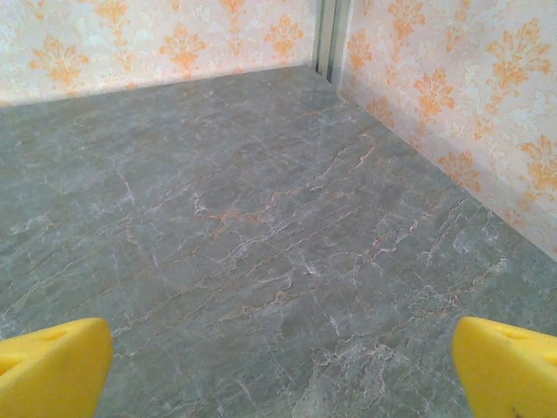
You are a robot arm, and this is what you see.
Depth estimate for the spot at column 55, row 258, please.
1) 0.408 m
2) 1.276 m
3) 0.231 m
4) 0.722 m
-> 3)
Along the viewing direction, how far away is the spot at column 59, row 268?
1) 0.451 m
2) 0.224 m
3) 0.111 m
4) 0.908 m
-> 2)
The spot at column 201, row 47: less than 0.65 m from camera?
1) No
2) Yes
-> 2)
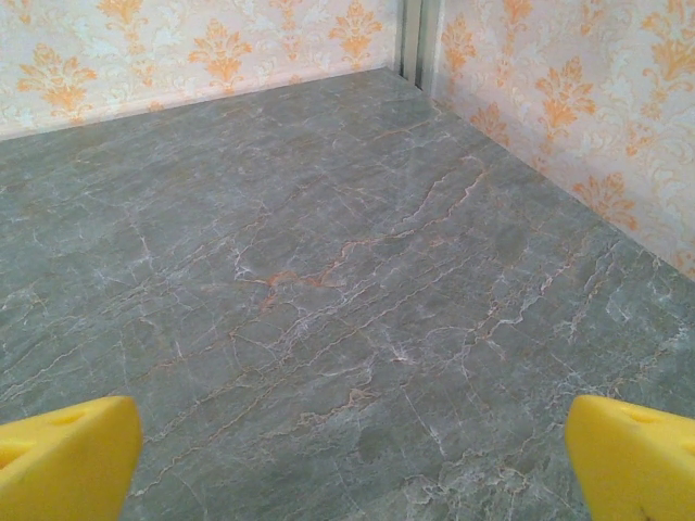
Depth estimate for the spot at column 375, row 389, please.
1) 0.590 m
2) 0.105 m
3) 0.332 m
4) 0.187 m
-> 4)
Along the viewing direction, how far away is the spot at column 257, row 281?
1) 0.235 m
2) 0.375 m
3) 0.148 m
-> 1)
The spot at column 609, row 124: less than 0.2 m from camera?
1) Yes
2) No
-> 2)
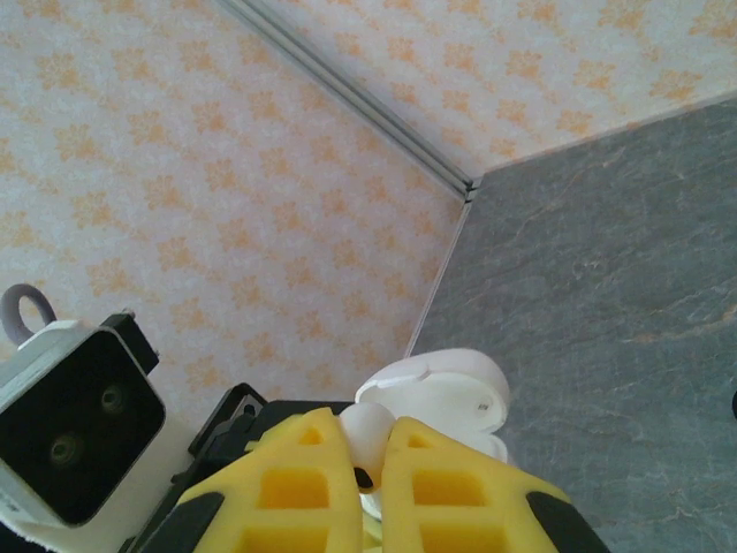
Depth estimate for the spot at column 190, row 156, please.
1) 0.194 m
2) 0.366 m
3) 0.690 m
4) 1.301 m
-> 3)
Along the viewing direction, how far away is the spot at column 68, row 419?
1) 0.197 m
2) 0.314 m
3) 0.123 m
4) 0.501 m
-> 3)
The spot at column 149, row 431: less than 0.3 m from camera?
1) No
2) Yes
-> 2)
